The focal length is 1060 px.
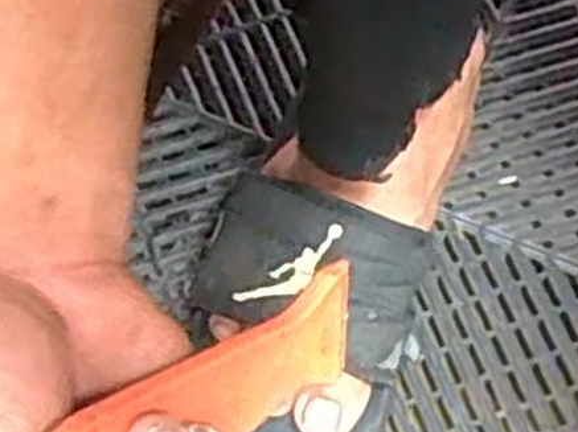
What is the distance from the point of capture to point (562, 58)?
60.6 centimetres

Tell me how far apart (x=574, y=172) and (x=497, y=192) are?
1.77 inches

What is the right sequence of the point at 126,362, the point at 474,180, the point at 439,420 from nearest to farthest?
1. the point at 126,362
2. the point at 439,420
3. the point at 474,180

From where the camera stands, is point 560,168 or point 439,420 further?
point 560,168

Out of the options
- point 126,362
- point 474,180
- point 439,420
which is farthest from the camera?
point 474,180

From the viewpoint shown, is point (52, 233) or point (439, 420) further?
point (439, 420)

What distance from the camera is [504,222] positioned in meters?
0.56

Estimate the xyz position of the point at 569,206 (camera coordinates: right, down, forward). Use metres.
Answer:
(0.150, -0.005, 0.567)

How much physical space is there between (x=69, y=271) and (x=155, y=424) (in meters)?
0.05

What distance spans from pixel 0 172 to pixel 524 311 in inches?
13.10

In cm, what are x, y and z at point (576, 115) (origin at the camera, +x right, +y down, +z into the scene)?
(16.0, -5.6, 59.0)

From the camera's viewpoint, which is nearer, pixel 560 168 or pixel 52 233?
pixel 52 233

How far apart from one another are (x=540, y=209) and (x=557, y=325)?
6.7cm

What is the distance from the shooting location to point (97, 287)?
10.70 inches

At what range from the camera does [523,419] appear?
510mm

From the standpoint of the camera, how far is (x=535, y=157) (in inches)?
22.81

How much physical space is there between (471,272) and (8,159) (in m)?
0.32

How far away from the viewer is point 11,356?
9.25 inches

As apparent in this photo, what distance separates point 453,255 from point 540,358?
0.07m

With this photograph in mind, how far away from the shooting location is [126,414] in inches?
9.58

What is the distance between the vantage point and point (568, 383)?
519 millimetres

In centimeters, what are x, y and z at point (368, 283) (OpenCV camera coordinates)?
(3.7, 3.1, 48.6)

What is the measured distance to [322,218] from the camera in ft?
1.58
